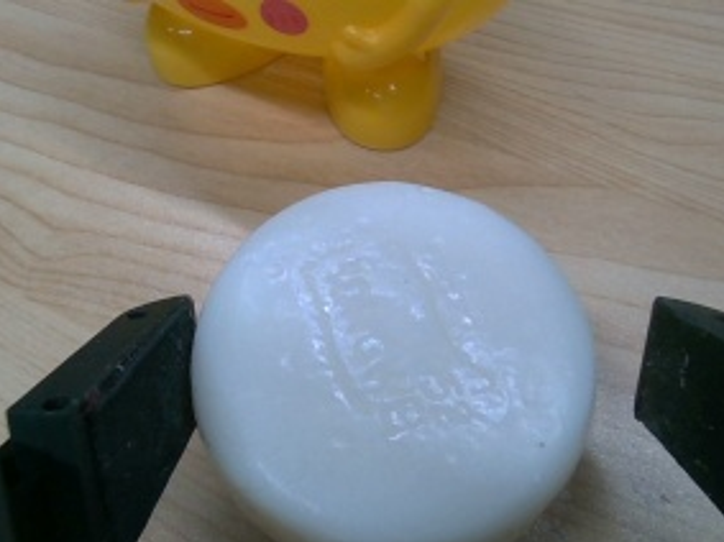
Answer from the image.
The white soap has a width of 0.061m.
